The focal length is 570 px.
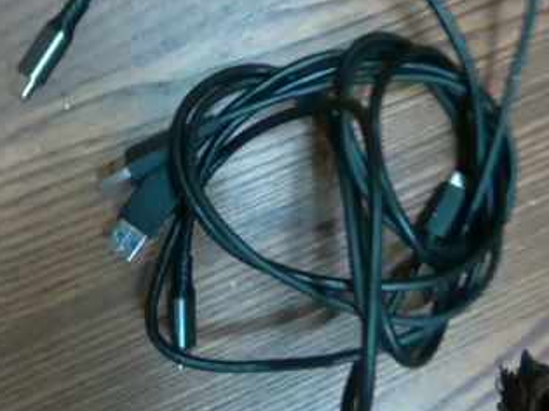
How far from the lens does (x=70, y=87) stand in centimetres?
21.1

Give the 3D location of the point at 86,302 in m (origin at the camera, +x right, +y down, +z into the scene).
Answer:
(-0.073, 0.037, 0.217)

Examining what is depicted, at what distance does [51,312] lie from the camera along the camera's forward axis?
0.215 meters

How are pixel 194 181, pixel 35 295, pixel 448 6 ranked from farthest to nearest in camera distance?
1. pixel 448 6
2. pixel 35 295
3. pixel 194 181

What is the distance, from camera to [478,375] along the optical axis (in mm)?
247

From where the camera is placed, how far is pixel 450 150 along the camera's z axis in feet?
0.782

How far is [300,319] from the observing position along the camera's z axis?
0.761 feet

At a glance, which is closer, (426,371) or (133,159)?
(133,159)

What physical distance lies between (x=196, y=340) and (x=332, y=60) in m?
0.121

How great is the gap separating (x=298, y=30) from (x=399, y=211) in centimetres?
8.2

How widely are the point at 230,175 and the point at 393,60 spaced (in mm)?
75

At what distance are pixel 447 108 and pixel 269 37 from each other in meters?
0.079

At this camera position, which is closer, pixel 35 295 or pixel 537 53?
pixel 35 295

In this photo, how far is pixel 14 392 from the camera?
0.215 meters

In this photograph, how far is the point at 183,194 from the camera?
0.195 m

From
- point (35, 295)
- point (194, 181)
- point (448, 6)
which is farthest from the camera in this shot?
point (448, 6)

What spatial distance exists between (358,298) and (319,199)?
5.1cm

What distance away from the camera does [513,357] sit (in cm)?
24.9

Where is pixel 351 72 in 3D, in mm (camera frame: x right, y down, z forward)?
(27, -47, 199)

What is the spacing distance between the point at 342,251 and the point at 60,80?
13.0 cm

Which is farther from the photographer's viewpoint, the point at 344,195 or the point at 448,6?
the point at 448,6

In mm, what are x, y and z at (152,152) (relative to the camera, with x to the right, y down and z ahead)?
(-44, -19, 203)

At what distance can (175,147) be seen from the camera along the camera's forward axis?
0.198 metres
